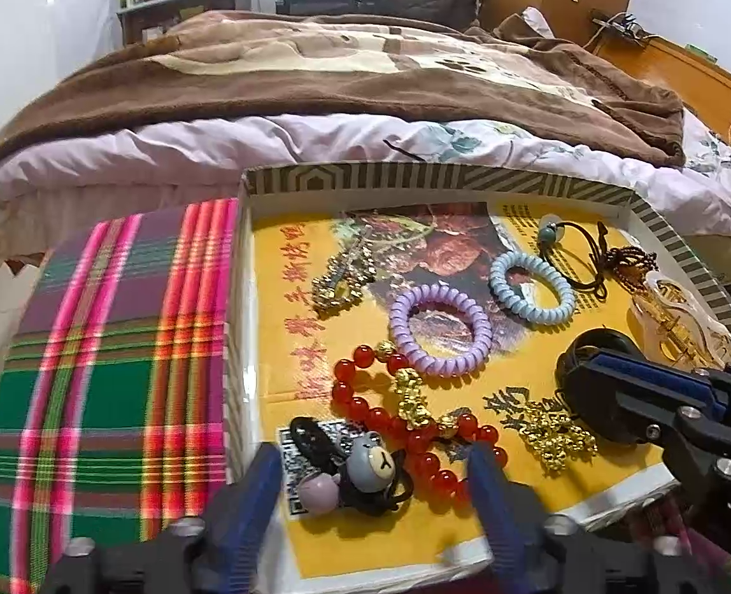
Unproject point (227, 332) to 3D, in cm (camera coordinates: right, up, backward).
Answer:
(-5.3, -1.2, -14.3)

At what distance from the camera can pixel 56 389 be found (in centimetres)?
15.3

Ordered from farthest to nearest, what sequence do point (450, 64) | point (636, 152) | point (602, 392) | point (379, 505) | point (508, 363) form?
1. point (450, 64)
2. point (636, 152)
3. point (508, 363)
4. point (602, 392)
5. point (379, 505)

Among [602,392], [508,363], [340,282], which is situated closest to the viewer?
[602,392]

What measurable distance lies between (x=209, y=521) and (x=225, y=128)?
51.4 cm

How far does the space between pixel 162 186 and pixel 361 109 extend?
30.5cm

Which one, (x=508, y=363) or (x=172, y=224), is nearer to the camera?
(x=508, y=363)

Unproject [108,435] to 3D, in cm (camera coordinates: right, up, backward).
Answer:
(-11.8, -5.9, -14.2)

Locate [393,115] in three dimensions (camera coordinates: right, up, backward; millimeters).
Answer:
(40, 277, -550)

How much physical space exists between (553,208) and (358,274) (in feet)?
0.608

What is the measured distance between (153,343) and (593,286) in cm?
26.6

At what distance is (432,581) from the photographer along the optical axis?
8.8cm

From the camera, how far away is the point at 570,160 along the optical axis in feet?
1.737

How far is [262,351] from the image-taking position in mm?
179

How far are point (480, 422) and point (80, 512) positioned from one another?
182mm

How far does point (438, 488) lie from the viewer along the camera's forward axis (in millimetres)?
132

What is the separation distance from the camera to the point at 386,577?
11.4cm

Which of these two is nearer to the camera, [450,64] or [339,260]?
[339,260]

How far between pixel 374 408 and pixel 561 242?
0.199m

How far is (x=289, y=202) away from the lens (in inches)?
9.85

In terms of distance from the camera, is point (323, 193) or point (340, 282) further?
point (323, 193)

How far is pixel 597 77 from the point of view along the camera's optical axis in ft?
3.671

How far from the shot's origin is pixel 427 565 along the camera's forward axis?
0.117 m
